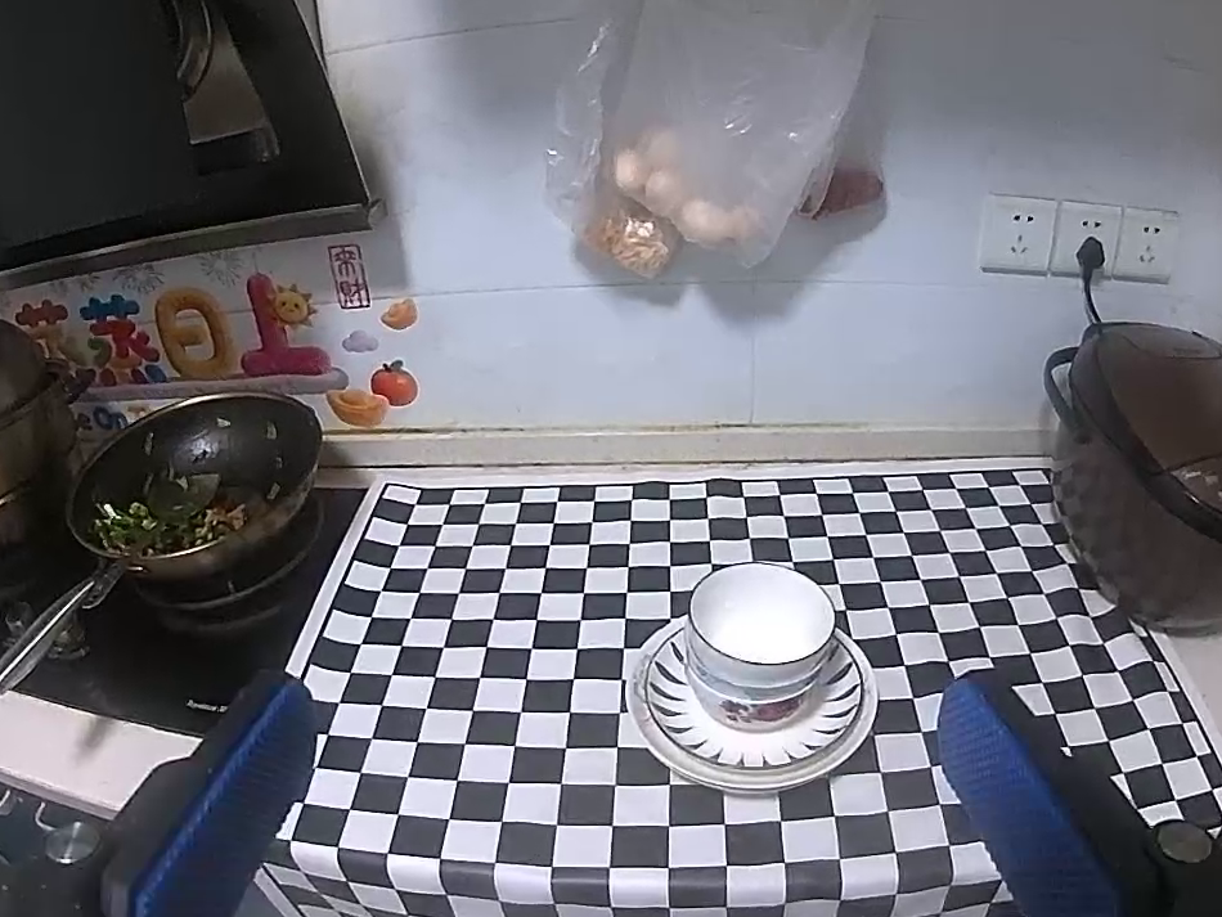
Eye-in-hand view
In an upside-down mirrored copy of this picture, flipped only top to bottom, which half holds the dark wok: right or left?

left

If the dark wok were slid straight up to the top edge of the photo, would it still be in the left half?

yes

